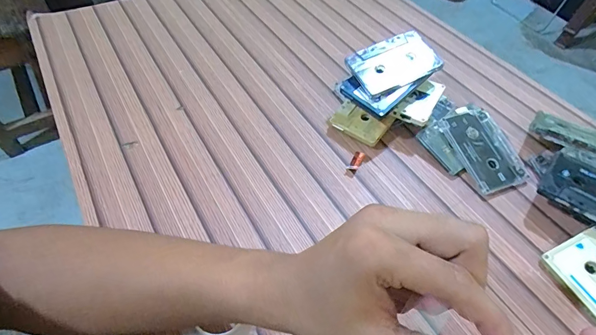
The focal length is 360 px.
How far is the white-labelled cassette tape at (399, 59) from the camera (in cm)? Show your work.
Opposite edges: (356, 78), (430, 47)
True span ≈ 9.5 cm
Apparent span = √((430 − 356)² + (78 − 47)²) = 80 px
Depth = focal length × true span ÷ apparent span = 360 × 9.5 ÷ 80 = 42.8 cm
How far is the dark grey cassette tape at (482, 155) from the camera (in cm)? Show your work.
Opposite edges: (455, 108), (509, 187)
True span ≈ 11.0 cm
Apparent span = √((509 − 455)² + (187 − 108)²) = 96 px
Depth = focal length × true span ÷ apparent span = 360 × 11.0 ÷ 96 = 41.2 cm
